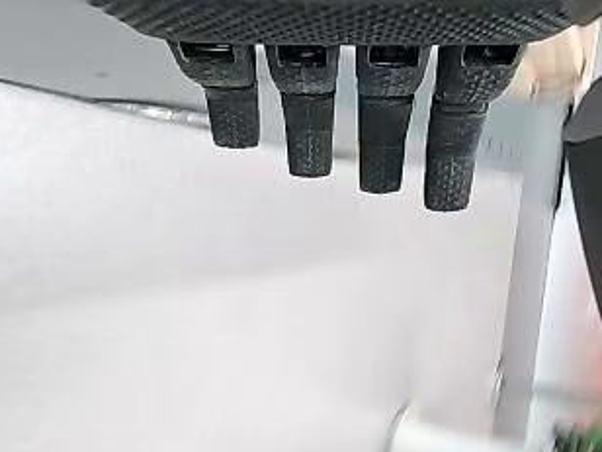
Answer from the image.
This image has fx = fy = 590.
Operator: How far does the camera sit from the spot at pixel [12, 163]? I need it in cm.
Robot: About 68.9 cm.
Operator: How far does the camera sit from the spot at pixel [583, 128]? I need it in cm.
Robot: About 7.1 cm.
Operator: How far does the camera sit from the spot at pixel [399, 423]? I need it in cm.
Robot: About 184.8 cm.
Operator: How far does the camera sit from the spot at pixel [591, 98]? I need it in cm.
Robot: About 6.8 cm.
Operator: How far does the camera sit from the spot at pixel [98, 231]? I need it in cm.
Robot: About 79.9 cm.
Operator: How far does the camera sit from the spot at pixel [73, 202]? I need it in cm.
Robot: About 76.0 cm.
